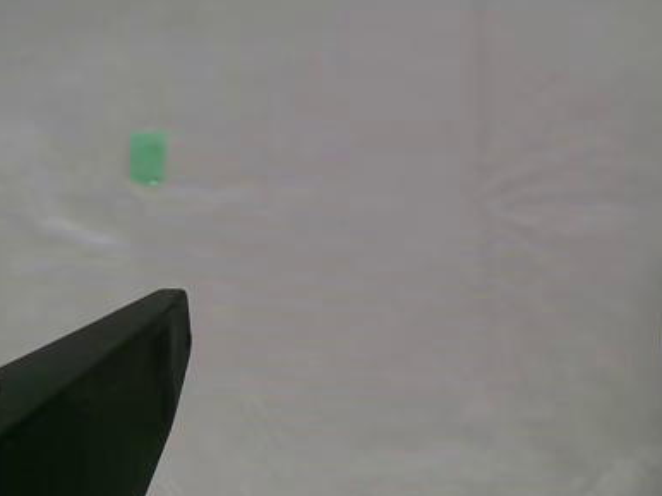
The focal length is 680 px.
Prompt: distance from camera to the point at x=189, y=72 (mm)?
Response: About 351 mm.

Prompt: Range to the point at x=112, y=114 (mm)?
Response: About 355 mm.

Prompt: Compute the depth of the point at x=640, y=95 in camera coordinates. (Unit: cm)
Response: About 32.8 cm.

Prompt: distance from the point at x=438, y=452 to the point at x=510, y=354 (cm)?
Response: About 5.9 cm.

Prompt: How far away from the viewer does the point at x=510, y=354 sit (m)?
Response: About 0.327 m.

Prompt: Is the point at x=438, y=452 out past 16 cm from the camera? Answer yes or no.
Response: Yes.

